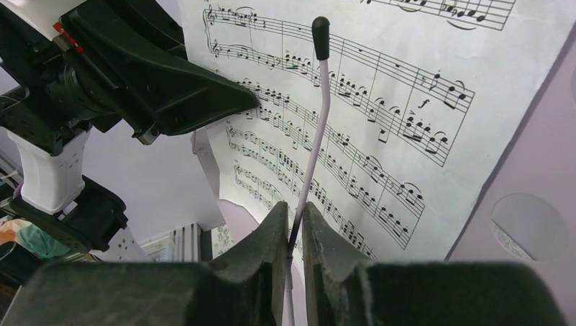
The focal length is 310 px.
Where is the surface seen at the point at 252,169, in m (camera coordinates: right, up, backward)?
(-0.028, -0.005, -0.246)

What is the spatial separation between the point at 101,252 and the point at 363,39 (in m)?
0.549

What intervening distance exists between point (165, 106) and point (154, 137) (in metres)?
0.034

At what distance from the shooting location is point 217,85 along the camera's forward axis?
0.688 feet

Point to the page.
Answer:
[392, 100]

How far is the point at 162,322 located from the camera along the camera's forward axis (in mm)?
31

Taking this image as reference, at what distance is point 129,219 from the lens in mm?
936

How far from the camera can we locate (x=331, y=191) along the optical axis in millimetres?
178

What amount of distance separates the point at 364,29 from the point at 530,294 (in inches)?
5.01

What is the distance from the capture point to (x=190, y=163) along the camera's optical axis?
87.0 centimetres

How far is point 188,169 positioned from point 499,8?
0.865 meters

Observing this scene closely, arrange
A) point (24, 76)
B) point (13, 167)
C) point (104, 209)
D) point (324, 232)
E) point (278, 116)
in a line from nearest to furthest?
point (324, 232)
point (278, 116)
point (24, 76)
point (104, 209)
point (13, 167)

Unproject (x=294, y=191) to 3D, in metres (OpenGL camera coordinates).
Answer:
(0.004, -0.019, -0.213)

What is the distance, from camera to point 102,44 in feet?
0.654

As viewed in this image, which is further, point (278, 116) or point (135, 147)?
point (135, 147)

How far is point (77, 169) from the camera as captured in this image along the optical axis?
425mm

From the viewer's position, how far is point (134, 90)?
0.218 m

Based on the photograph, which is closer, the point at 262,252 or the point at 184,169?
the point at 262,252
